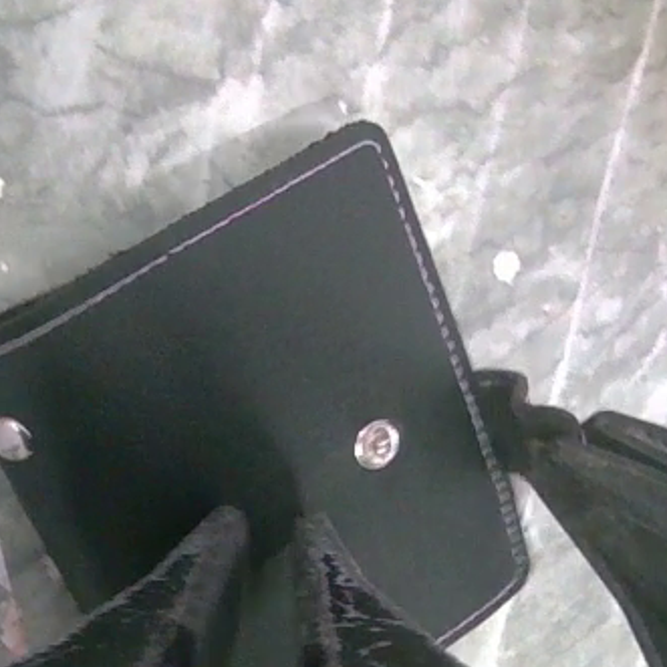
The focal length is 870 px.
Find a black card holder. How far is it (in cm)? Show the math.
Position in the image: (254, 381)
Edges: (54, 561), (465, 350)
Apparent size = √((465 − 54)² + (561 − 350)²) = 462 px
Actual size ≈ 8.2 cm
Distance from the camera = focal length × actual size / apparent size = 870 × 8.2 / 462 = 15.4 cm
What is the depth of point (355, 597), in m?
0.10
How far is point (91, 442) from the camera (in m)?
0.13
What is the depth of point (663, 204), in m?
0.21
